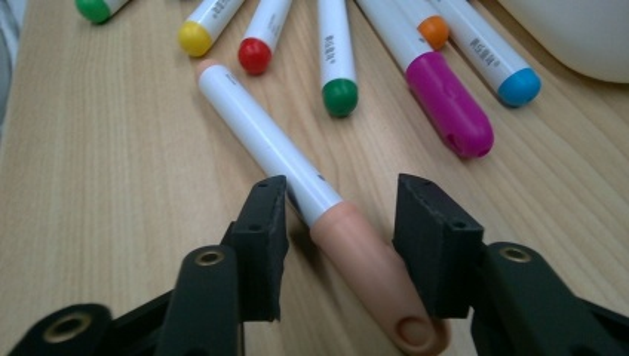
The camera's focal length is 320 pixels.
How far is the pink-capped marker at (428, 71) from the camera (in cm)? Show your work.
Actual size ≈ 1.7 cm
Endpoints: (408, 85), (445, 61)
Size in the image = √((445 − 408)² + (85 − 61)²) = 44 px
Distance from the camera = focal length × actual size / size in the image = 320 × 1.7 / 44 = 12.4 cm
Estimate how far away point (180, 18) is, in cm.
17.3
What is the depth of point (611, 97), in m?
0.14
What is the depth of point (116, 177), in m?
0.12
